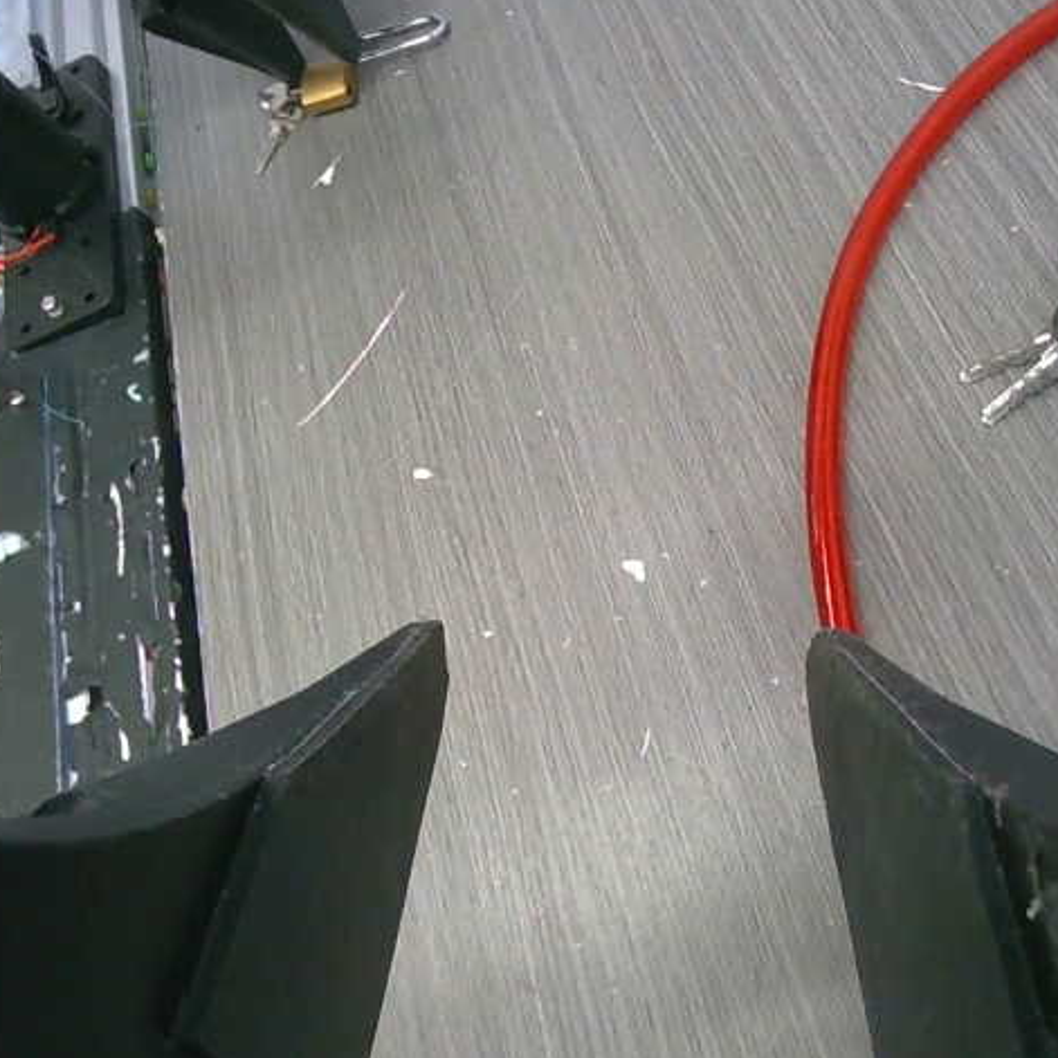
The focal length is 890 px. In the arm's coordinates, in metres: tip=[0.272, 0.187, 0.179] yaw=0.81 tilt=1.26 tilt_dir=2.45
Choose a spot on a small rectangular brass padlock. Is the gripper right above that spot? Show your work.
Small rectangular brass padlock: at (331, 81)
Going straight down, the gripper lands at: (739, 769)
Error right in the image ≈ -0.195 m
Error up in the image ≈ 0.354 m
Image right, in the arm's axes = (cos(yaw), sin(yaw)) = (cos(0.81), sin(0.81)) = (0.689, 0.724)
Image up, in the arm's axes = (-sin(yaw), cos(yaw)) = (-0.724, 0.689)
Move = error right * image right + error up * image up = -0.195 * (0.689, 0.724) + 0.354 * (-0.724, 0.689) = (-0.391, 0.103) m
New position = tip + move = (0.272, 0.187) + (-0.391, 0.103) = (-0.119, 0.290) m
Length of the move = sqrt((-0.391)^2 + 0.103^2) = 0.404 m
Lined up (within 0.02 m)? 0.404 >= 0.02, so no
